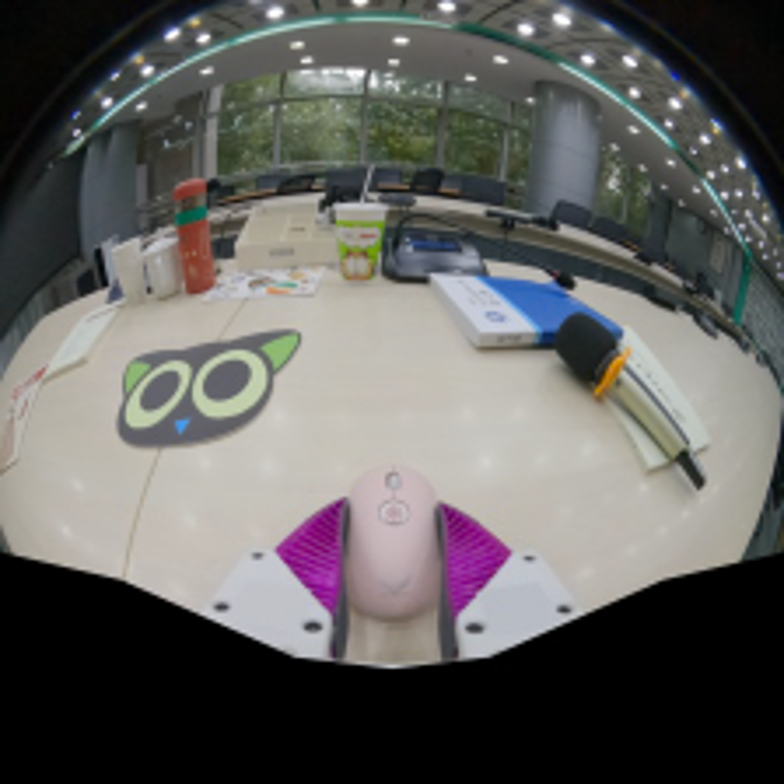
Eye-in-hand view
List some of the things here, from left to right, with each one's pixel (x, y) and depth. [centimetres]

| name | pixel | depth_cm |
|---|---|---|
| cat-shaped mouse pad | [187, 393] | 26.9 |
| red bottle | [190, 197] | 35.3 |
| beige box | [285, 232] | 54.8 |
| white paper | [302, 281] | 49.7 |
| green and white cup | [358, 225] | 41.7 |
| black conference phone | [411, 257] | 52.0 |
| blue and white book | [491, 313] | 38.9 |
| microphone | [509, 222] | 144.5 |
| microphone | [565, 281] | 49.1 |
| microphone | [589, 348] | 29.0 |

